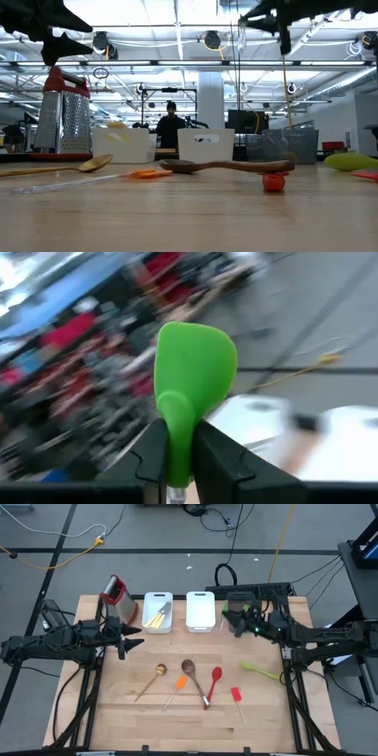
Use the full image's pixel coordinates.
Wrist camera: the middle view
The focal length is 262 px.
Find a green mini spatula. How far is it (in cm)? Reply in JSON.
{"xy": [194, 370], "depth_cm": 9.4}
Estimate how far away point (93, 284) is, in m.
3.61
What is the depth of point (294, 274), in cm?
357.2
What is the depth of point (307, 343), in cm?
214.3
